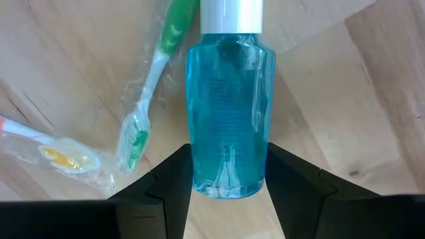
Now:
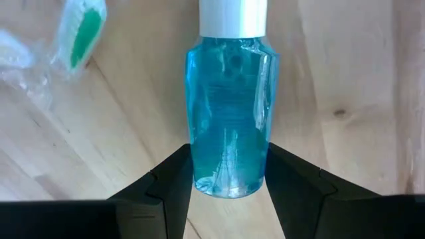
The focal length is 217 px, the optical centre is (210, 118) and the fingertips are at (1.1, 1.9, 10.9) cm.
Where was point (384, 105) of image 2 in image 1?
[395, 163]
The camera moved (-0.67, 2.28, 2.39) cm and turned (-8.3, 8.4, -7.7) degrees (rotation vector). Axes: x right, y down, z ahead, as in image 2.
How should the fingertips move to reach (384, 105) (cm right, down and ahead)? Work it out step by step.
Match in image 1: (395, 163)
Lens distortion: small
Without the rotation = (395, 163) rotated by (8.3, -8.4, 7.7) degrees = (338, 147)
Shift in x = 338 - 384 = -46 px
Pixels from centre = 338 - 210 = 128 px
Depth = (focal length * move right - pixels from centre * move ahead) / shift = (217 * (-0.67) - 128 * 2.39) / (-46) = (-145.39 - 305.92) / (-46) = -451.31 / (-46) = 9.8 cm
Right of the camera = (x - centre x) * depth / focal length = (384 - 210) * 9.8 / 217 = 7.9 cm
Down from the camera = (y - centre y) * depth / focal length = (105 - 118) * 9.8 / 217 = -0.6 cm
From the fingertips = (right, down, depth) - fingertips = (7.9, -0.6, 9.8) - (1.1, 1.9, 10.9) = (6.8, -2.5, -1.1) cm
Would the fingertips close on that exact spot? no
